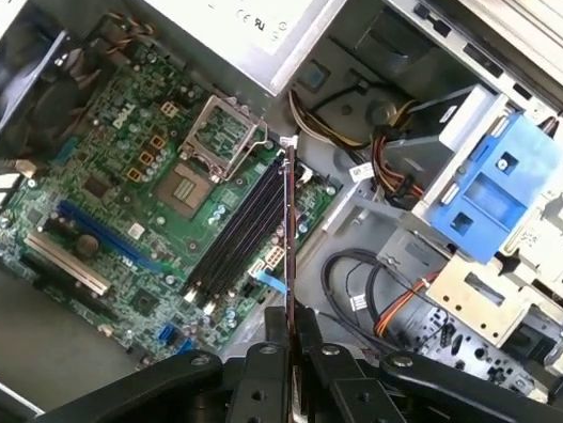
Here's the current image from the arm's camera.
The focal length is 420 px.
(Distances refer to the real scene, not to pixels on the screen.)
(1) dist point (103, 374) to point (400, 319)?
Solution: about 0.285m
(2) Can you tell how far point (144, 32) is from the camera?
Solution: about 0.324m
(3) Camera distance of point (456, 22)?
Solution: about 0.239m
